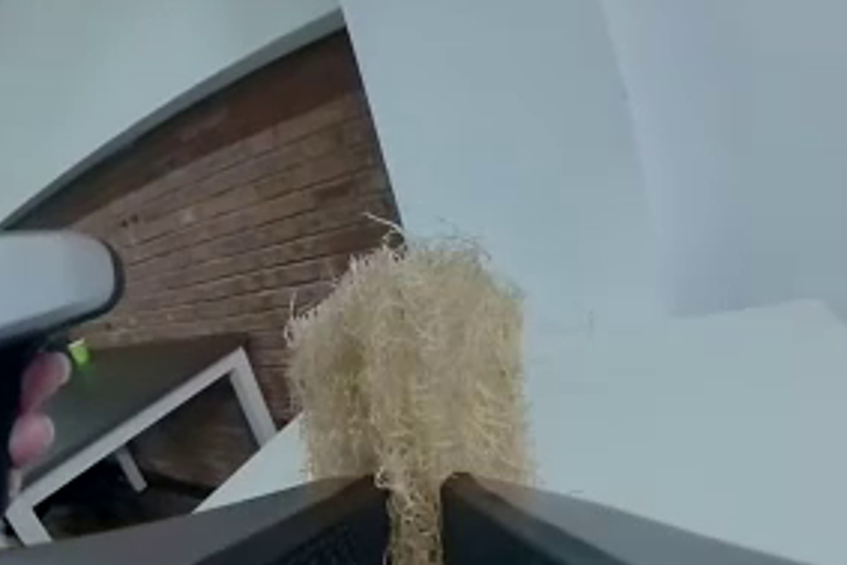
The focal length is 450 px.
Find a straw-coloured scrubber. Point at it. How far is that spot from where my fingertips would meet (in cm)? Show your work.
Where the fingertips would meet: at (393, 461), depth ≈ 10.7 cm
Straw-coloured scrubber: at (411, 363), depth ≈ 10.7 cm
Forward = object depth − fingertip depth = 10.7 − 10.7 = 0.0 cm
Right of the fingertips ≈ 0.5 cm
Down from the fingertips ≈ -2.5 cm
Distance = √(forward² + right² + down²) = √(0.0² + 0.5² + (-2.5)²) = 2.5 cm
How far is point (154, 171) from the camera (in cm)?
123.8
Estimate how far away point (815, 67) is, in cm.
59.1
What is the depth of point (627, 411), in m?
0.477
